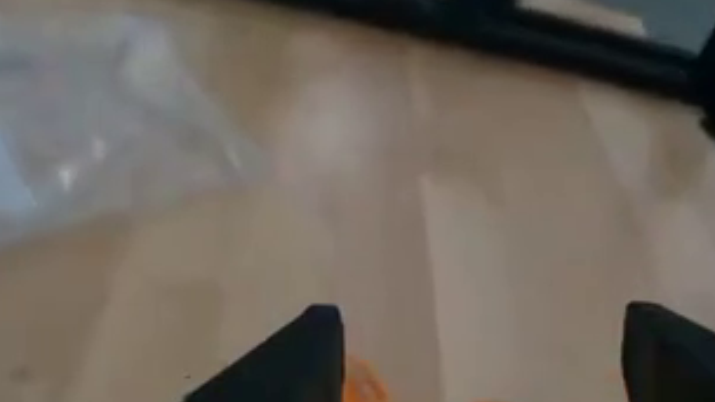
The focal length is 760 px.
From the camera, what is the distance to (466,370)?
0.991 feet

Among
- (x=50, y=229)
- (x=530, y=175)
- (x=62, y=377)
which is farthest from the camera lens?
(x=530, y=175)

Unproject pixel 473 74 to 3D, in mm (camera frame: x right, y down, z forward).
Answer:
(84, -90, 539)

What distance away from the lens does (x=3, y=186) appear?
1.088ft

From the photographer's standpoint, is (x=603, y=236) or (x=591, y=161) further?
(x=591, y=161)

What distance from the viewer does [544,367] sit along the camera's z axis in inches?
12.28

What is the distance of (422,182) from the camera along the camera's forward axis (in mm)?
407

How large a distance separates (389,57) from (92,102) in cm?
20.8

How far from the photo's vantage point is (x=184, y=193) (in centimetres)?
35.4

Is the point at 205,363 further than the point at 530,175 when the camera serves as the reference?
No

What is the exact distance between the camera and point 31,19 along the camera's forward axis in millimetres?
453

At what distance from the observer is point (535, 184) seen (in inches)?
17.08

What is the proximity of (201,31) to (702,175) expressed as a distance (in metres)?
0.342

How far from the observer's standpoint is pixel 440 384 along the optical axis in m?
0.292

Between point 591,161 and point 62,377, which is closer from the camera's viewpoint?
point 62,377

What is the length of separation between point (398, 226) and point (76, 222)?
143 mm

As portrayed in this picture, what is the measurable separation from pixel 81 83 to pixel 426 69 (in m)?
0.226

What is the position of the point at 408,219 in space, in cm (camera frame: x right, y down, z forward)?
(2.6, 0.9, 37.7)

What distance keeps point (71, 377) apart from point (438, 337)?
139mm

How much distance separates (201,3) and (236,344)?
0.309 m

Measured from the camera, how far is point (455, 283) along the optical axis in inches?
13.54

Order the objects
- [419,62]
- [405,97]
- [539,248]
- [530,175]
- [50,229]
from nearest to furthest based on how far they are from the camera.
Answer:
[50,229], [539,248], [530,175], [405,97], [419,62]

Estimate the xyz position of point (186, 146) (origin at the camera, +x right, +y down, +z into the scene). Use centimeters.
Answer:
(-8.3, -2.7, 38.4)
